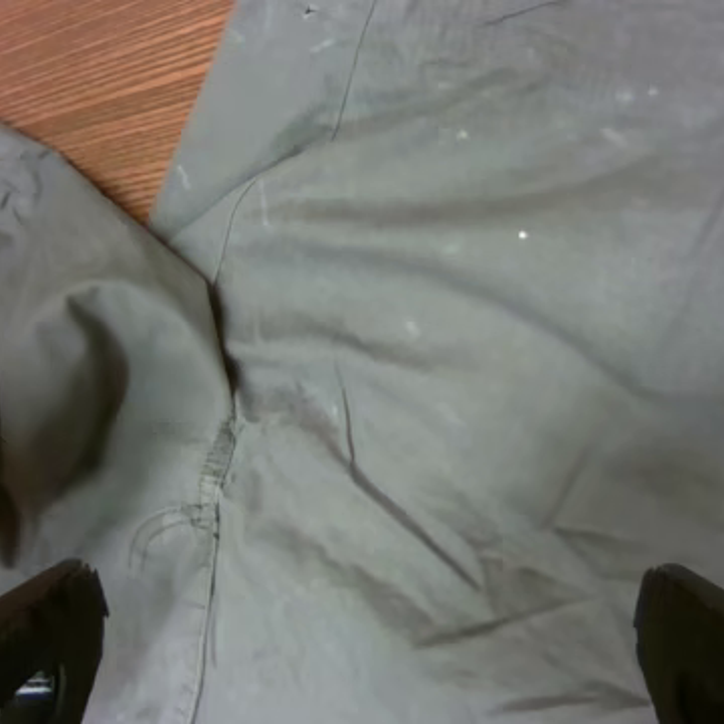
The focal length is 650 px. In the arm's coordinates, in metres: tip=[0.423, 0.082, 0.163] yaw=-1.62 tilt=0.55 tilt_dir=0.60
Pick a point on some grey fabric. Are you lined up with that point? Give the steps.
Grey fabric: pixel (568, 228)
Going straight down, the gripper lands at: (524, 450)
Gap right in the image ~ 0.017 m
Gap up in the image ~ 0.087 m
Image right, in the arm's axes = (cos(yaw), sin(yaw)) = (cos(-1.62), sin(-1.62)) = (-0.049, -0.999)
Image up, in the arm's axes = (-sin(yaw), cos(yaw)) = (0.999, -0.049)
Move = gap right * image right + gap up * image up = 0.017 * (-0.049, -0.999) + 0.087 * (0.999, -0.049) = (0.086, -0.021) m
Target = tip + move = (0.423, 0.082) + (0.086, -0.021) = (0.509, 0.061) m
Distance to move = sqrt(0.086**2 + (-0.021)**2) = 0.089 m
Lined up (within 0.02 m)? 0.089 >= 0.02, so no
